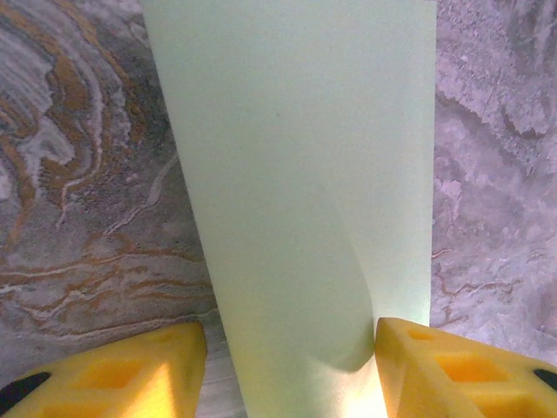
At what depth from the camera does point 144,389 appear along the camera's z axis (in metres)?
0.059

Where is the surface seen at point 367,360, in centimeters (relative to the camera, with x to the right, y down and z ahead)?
(2.6, 4.6, 10.2)

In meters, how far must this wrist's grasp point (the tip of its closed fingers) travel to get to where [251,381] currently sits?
0.018

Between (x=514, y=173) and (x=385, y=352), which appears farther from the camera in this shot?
(x=514, y=173)

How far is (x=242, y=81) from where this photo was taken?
7.2 centimetres

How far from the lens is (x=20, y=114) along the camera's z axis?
0.206 ft

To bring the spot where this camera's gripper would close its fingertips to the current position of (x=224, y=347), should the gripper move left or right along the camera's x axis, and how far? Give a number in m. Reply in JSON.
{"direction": "left", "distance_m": 0.018}

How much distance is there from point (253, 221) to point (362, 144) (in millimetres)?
36

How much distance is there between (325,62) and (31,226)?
72mm

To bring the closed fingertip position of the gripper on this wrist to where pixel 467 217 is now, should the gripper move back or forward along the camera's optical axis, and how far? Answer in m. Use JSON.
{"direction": "forward", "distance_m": 0.049}

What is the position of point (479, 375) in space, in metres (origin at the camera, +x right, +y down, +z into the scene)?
(0.040, 0.034, 0.069)

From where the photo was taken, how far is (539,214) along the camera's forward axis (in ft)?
0.567

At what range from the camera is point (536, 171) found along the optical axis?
0.527ft

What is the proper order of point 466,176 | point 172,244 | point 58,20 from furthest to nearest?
1. point 466,176
2. point 172,244
3. point 58,20

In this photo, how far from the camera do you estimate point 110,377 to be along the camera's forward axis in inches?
2.82

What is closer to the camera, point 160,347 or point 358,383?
point 160,347

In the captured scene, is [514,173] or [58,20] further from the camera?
[514,173]

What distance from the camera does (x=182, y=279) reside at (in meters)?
0.087

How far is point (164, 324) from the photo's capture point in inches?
3.44

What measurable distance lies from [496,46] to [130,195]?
0.135 m

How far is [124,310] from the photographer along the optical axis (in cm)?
8.1

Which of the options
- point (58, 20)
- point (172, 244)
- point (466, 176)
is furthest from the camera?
point (466, 176)

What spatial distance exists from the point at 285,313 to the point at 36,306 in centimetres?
5.6

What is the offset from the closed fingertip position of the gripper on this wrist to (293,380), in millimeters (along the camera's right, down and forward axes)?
(2, 13, 3)

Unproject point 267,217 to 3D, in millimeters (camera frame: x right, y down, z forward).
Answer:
(-4, 2, 82)

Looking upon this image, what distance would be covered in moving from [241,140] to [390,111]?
0.148ft
